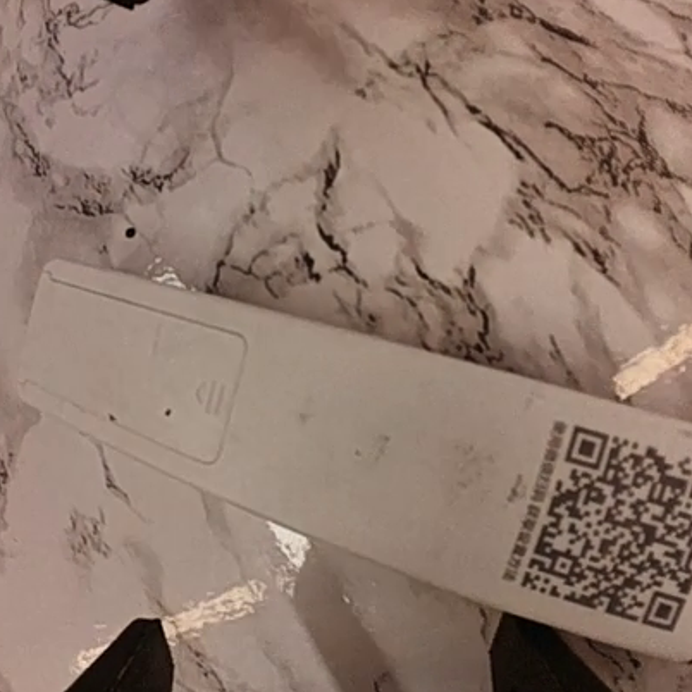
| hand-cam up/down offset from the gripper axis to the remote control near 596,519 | 1.2 inches up. |
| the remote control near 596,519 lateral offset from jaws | 1.5 inches right. |
